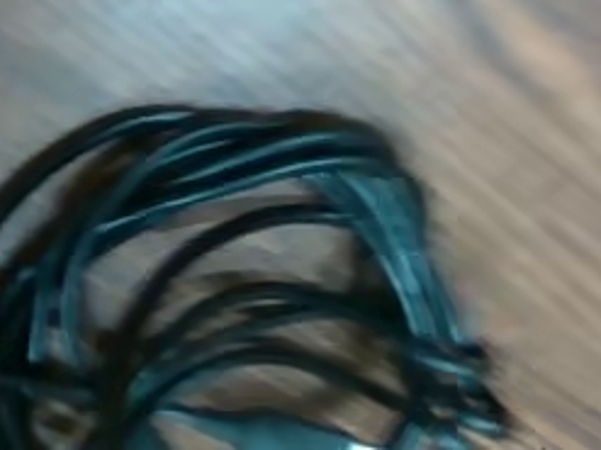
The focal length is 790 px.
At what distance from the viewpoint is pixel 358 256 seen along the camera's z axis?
0.211 m

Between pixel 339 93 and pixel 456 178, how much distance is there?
41 millimetres

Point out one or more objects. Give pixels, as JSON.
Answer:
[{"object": "cables", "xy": [198, 370]}]

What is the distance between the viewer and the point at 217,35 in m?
0.181

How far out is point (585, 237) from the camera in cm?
23.5

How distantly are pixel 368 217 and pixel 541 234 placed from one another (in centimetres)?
5.9

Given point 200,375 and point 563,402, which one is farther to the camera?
point 563,402

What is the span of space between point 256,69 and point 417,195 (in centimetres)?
5.3

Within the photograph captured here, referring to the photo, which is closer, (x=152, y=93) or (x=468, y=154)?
(x=152, y=93)

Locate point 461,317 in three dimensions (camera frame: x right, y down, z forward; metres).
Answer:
(0.043, 0.025, 0.229)

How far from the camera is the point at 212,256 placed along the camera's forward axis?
197 millimetres

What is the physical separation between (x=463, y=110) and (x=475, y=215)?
0.029m

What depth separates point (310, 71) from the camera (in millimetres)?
191

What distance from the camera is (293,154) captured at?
18.8 centimetres

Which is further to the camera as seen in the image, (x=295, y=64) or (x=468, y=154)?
(x=468, y=154)

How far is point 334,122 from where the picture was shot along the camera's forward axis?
0.648 feet

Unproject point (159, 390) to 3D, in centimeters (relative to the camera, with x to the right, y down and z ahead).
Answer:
(-3.5, 4.1, 19.5)

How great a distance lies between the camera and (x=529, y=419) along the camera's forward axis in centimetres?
24.9
